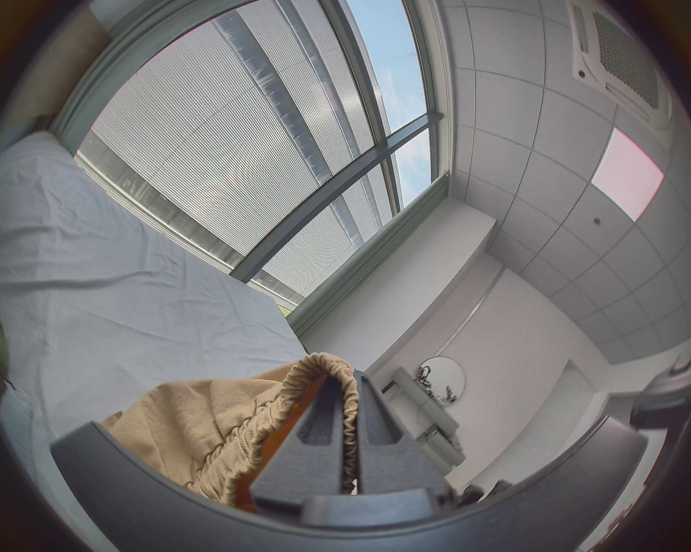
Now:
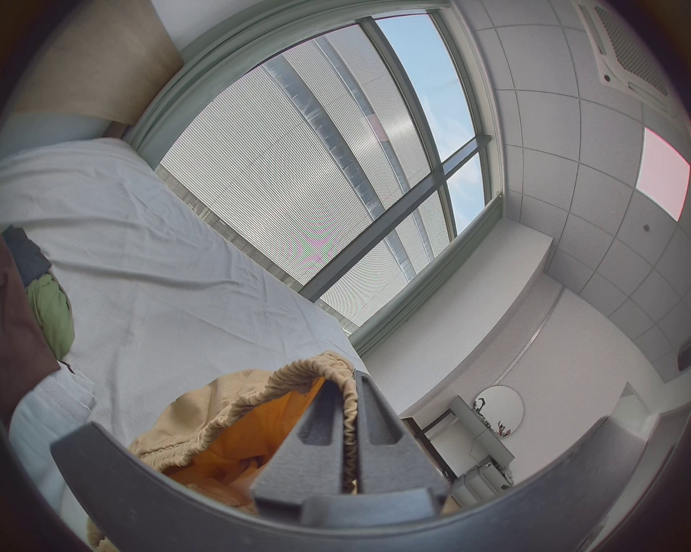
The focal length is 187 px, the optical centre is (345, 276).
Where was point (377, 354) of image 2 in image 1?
[323, 327]
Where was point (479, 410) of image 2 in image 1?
[425, 377]
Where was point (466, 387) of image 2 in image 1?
[408, 359]
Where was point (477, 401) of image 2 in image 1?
[423, 369]
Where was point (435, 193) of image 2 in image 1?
[378, 167]
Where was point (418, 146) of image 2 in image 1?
[364, 119]
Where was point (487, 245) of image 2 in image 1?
[430, 222]
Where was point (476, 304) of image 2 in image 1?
[416, 280]
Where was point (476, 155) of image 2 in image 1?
[425, 132]
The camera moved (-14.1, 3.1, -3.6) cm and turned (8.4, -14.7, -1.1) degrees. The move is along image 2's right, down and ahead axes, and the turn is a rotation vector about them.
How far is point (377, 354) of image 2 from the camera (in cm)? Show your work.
Match in image 1: (323, 327)
Lens distortion: small
Corrected for the turn = (323, 327) rotated by (-8.4, 14.7, 1.1) degrees = (370, 358)
Shift in x = 370 - 377 = -7 px, too small to triangulate
Depth ≈ 203.8 cm
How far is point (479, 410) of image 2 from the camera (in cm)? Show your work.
Match in image 1: (425, 377)
Lens distortion: too large to triangulate
Depth ≈ 162.4 cm
